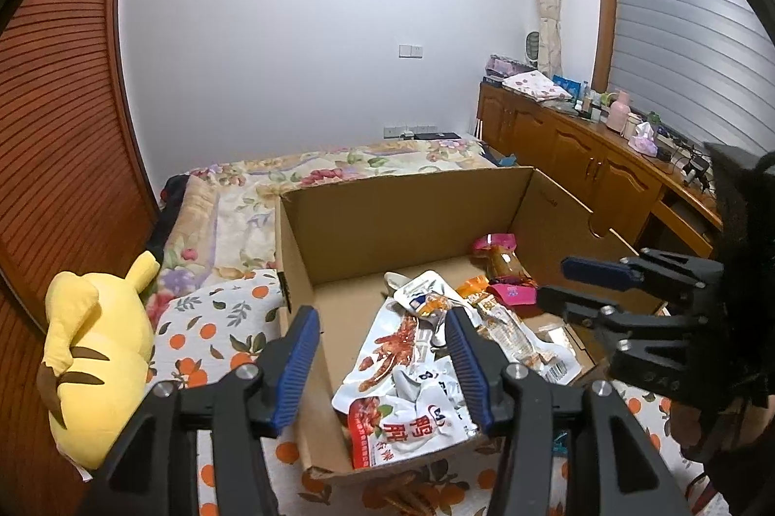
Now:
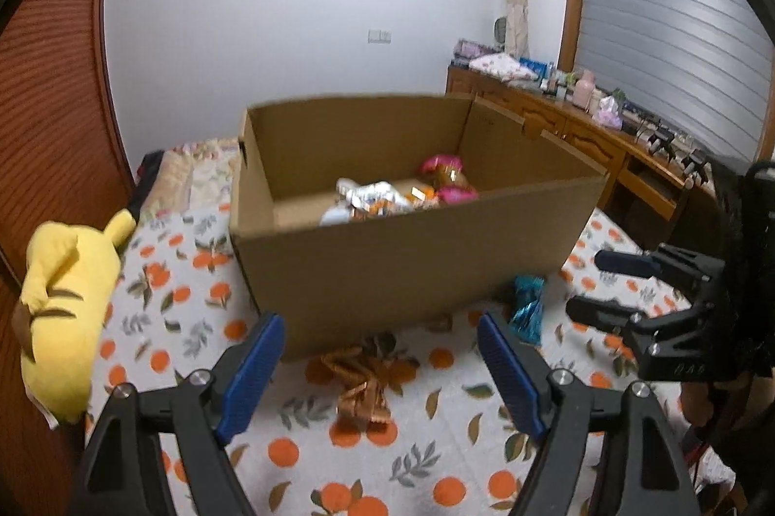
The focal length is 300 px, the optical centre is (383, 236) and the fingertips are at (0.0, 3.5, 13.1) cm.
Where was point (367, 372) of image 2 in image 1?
[424, 508]
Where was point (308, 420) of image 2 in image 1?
out of view
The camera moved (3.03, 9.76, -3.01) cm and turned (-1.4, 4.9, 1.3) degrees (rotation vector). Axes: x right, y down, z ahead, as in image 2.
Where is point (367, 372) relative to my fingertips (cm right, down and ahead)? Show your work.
In image 1: (424, 508)
Lens distortion: too large to triangulate
Estimated depth ≈ 17.7 cm
Right of the camera ≈ -1.0 cm
Down from the camera ≈ 8.7 cm
Offset = (right, down, depth) − fingertips = (-1.0, 8.7, 17.7) − (0.0, 3.5, 13.1) = (-1.0, 5.2, 4.6) cm
Would closing now pinch that exact spot? no
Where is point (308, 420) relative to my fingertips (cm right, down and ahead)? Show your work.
In image 1: out of view, so can't triangulate
Estimated depth ≈ 16.8 cm
Right of the camera ≈ -4.9 cm
Down from the camera ≈ 12.3 cm
Offset = (right, down, depth) − fingertips = (-4.9, 12.3, 16.8) − (0.0, 3.5, 13.1) = (-4.9, 8.8, 3.7) cm
Would closing now pinch that exact spot? no
